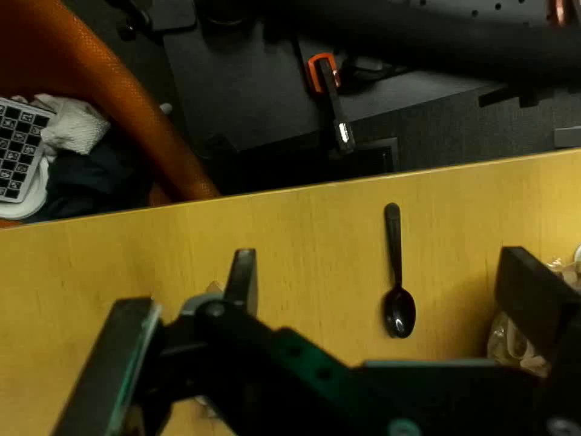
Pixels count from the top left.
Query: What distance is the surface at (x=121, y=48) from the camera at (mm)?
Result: Approximately 1221 mm.
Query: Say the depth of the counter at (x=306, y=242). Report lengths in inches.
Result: Approximately 20.6 in.
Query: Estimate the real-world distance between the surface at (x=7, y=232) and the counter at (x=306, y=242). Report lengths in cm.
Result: Approximately 34.5 cm.
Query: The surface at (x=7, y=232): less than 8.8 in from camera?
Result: No.
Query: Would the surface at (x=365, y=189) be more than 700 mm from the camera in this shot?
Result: No.
